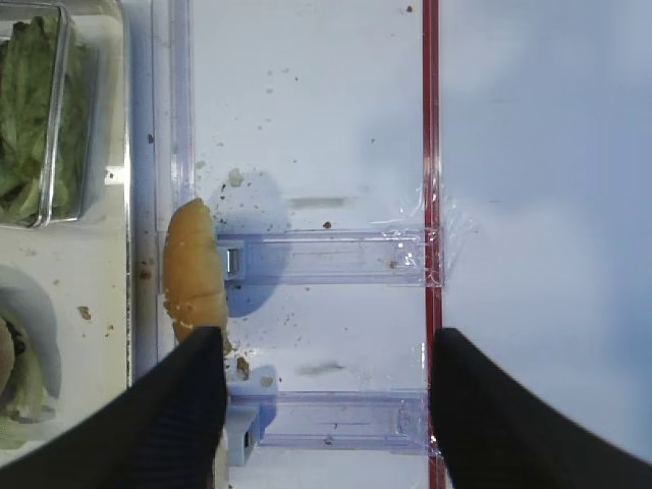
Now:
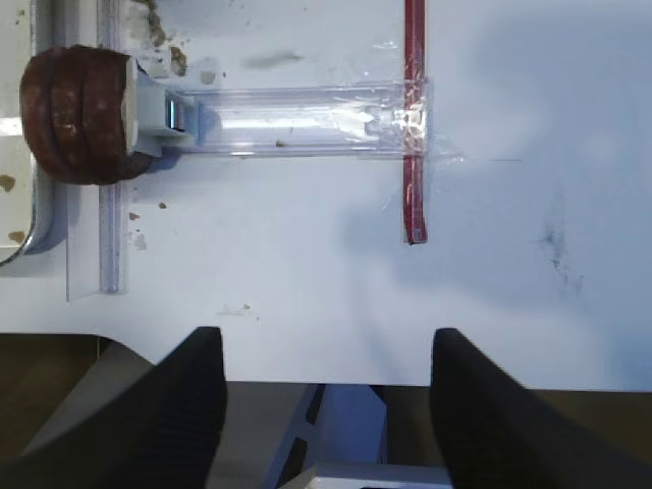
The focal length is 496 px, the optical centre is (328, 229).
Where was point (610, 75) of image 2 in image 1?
[590, 389]
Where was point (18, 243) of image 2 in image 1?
out of view
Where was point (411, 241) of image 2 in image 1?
out of view
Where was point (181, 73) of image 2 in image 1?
[245, 379]
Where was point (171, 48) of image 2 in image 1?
[237, 358]
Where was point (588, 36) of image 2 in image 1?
[572, 358]
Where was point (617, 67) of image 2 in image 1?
[596, 383]
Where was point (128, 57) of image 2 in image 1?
hidden
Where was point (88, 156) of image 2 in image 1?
out of view
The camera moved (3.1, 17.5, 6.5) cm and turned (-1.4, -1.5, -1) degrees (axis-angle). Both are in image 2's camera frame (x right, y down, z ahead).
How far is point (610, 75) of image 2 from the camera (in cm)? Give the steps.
Match in image 1: (590, 389)
Lens distortion: small
Corrected for the turn = (590, 389) rotated by (1.4, 1.5, 1) degrees = (602, 383)
Disparity in y = 383 − 75 = 308 px
Pixels from centre = 383 − 229 = 154 px
Depth = (focal length × move down − pixels from centre × move ahead) / disparity = (496 × 17.5 − 154 × 6.5) / 308 = (8680 − 1001) / 308 = 7679 / 308 = 24.9 cm
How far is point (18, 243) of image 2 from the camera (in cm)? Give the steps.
Match in image 1: out of view, so can't triangulate
Depth by eye ≈ 27.8 cm
